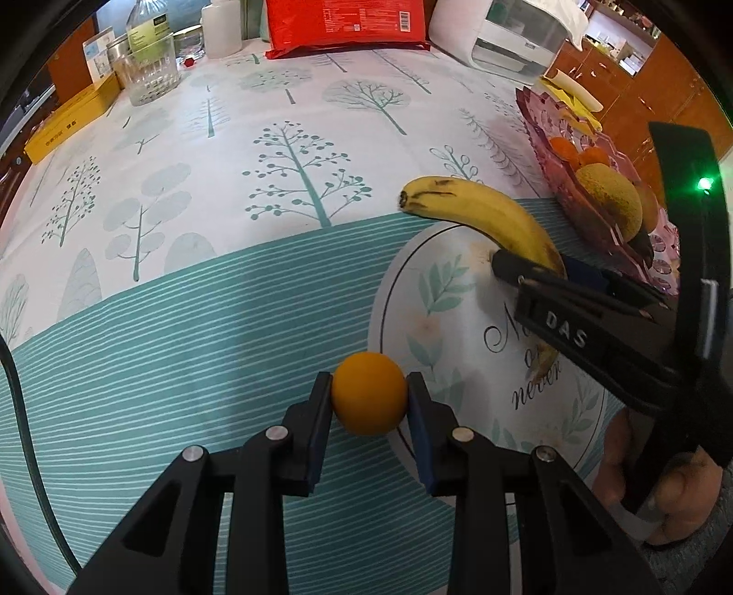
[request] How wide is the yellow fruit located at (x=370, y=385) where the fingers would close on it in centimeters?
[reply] 2.9 cm
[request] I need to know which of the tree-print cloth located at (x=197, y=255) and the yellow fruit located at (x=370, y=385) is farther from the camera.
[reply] the tree-print cloth
